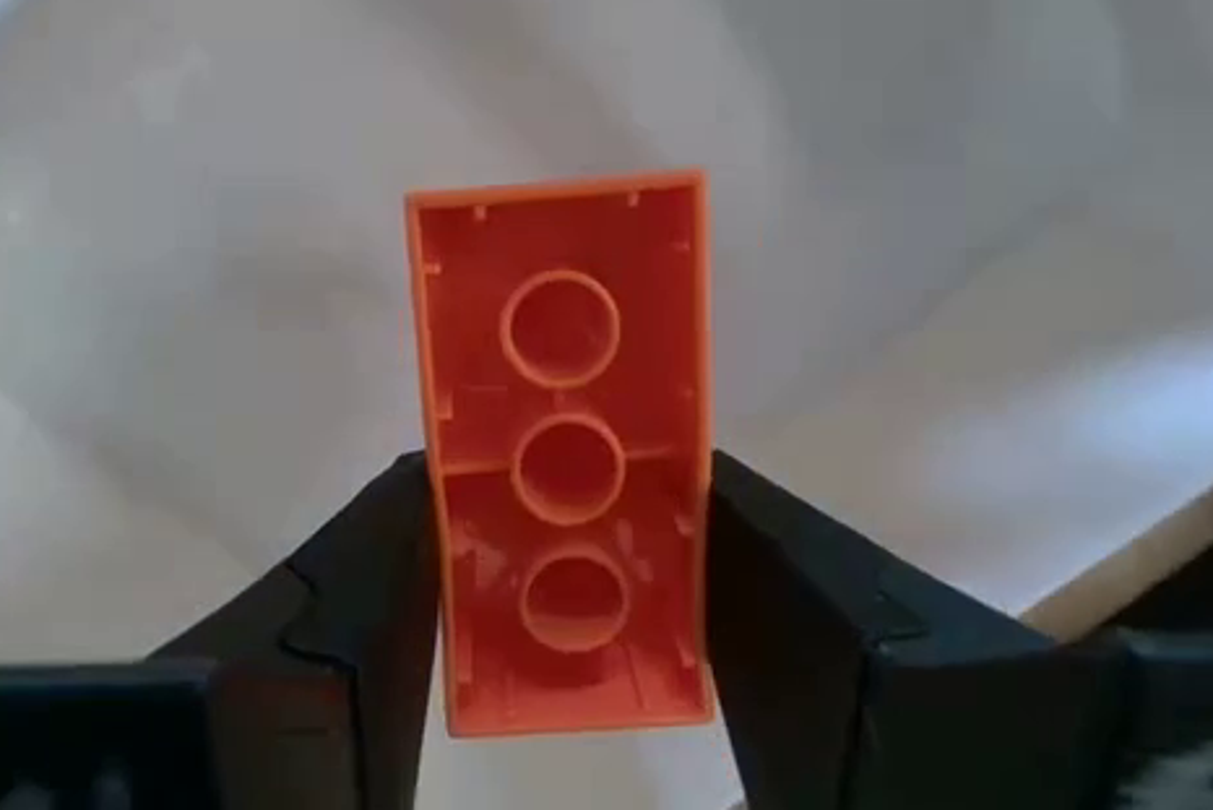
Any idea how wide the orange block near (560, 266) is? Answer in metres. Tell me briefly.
The real-world width of the orange block near (560, 266) is close to 0.031 m.
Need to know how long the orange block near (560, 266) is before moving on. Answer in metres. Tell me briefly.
The object referred to as the orange block near (560, 266) is roughly 0.061 m long.
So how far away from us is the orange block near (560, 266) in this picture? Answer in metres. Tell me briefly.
Seen from the camera, the orange block near (560, 266) lies at a depth of 0.091 m.
